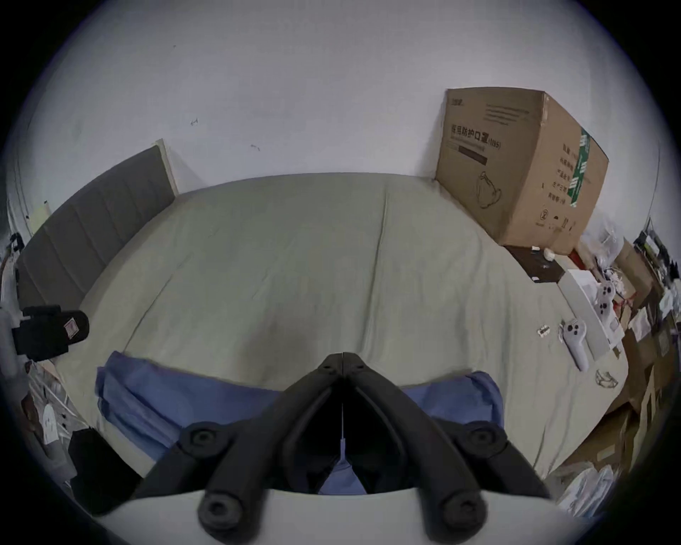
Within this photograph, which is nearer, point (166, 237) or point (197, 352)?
point (197, 352)

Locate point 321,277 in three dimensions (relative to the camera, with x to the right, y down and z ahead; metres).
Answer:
(-0.038, 0.009, 0.393)

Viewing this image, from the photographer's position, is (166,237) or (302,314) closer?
(302,314)

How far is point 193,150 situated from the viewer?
777 mm

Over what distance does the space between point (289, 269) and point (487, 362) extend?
41.3 centimetres

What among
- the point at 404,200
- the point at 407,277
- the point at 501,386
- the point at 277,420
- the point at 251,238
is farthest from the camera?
the point at 404,200

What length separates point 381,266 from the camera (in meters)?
0.416

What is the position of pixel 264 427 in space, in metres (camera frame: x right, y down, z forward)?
(-0.025, 0.050, 0.049)

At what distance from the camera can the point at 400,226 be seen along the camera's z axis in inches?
21.04

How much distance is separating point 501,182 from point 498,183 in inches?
0.57

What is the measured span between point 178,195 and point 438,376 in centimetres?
146.1

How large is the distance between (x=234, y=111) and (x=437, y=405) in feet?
4.081

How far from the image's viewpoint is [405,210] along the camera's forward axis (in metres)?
0.610

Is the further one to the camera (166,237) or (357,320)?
(166,237)

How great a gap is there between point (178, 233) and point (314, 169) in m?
0.696

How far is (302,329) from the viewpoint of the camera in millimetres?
310

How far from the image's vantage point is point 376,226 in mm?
531

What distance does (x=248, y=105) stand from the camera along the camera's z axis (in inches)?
26.31

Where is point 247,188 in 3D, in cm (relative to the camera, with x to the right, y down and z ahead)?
(-42.6, -38.6, 80.8)

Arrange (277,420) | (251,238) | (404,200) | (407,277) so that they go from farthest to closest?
1. (404,200)
2. (251,238)
3. (407,277)
4. (277,420)

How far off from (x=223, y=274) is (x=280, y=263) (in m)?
0.134

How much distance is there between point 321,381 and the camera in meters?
0.081

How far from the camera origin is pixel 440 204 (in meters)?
0.666
